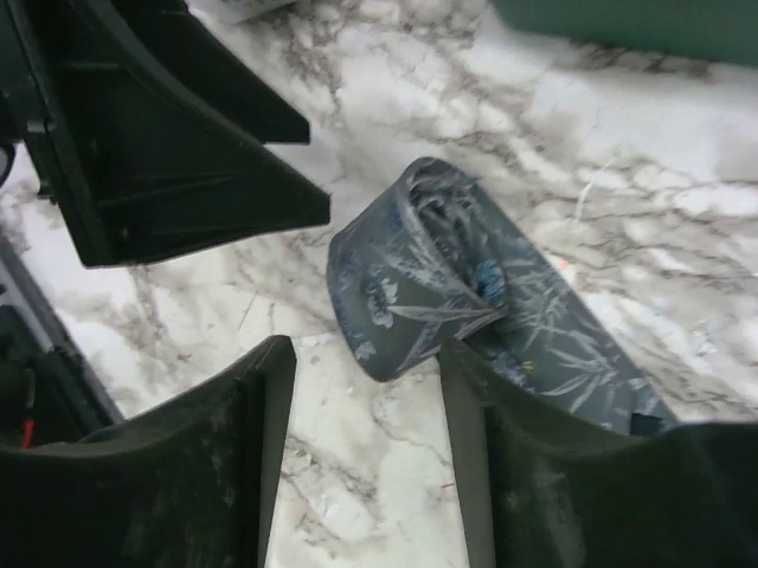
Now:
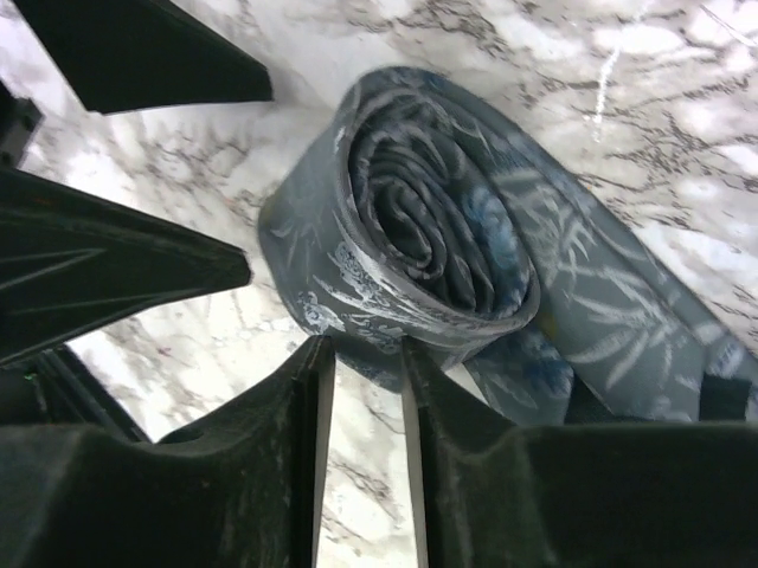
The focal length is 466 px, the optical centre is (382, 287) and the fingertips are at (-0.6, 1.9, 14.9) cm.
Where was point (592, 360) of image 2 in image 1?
[560, 393]
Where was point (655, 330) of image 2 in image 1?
[604, 374]
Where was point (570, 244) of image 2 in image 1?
[550, 312]
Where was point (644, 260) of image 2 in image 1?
[597, 330]
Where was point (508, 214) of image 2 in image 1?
[505, 281]
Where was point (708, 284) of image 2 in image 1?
[638, 335]
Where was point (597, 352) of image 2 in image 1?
[564, 388]
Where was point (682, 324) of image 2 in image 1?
[620, 372]
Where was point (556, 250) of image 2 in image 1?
[539, 314]
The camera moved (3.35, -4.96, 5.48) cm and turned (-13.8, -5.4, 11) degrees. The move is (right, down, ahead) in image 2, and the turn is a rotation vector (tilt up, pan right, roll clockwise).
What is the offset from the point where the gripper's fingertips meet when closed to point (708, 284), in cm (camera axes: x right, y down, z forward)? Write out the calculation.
Match in image 1: (638, 335)
Lens distortion: small
Without the rotation = (638, 335) rotated by (13.8, 5.4, -11) degrees = (697, 164)
Disparity in y = 164 - 284 = -120 px
Pixels from centre = 164 - 287 = -123 px
Depth = (focal length * move down - pixels from centre * move ahead) / disparity = (466 * (-4.96) - (-123) * 5.48) / (-120) = (-2311.36 - (-674.04)) / (-120) = -1637.32 / (-120) = 13.6 cm
Right of the camera = (x - centre x) * depth / focal length = (708 - 382) * 13.6 / 466 = 9.5 cm
Down from the camera = (y - centre y) * depth / focal length = (284 - 287) * 13.6 / 466 = -0.1 cm
Offset = (right, down, depth) - fingertips = (9.5, -0.1, 13.6) - (-0.6, 1.9, 14.9) = (10.1, -2.0, -1.3) cm
Between the fingers? no
